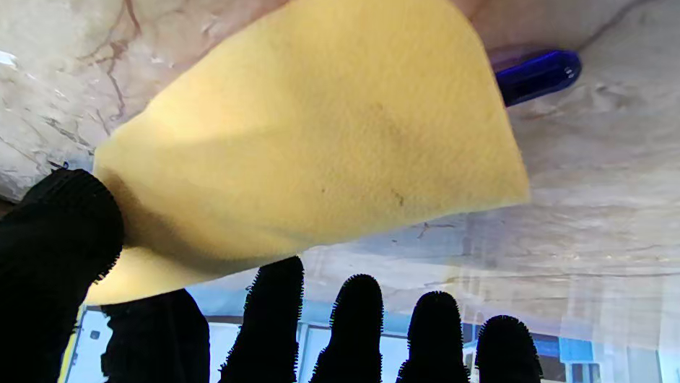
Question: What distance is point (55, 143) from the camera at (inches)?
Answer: 6.0

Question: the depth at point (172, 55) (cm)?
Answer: 8.5

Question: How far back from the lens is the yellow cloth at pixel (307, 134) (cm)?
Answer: 8.0

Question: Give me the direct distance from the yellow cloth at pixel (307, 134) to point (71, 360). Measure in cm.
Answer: 90.3

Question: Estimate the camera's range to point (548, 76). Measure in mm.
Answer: 67

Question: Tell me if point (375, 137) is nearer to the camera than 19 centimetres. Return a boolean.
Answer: True

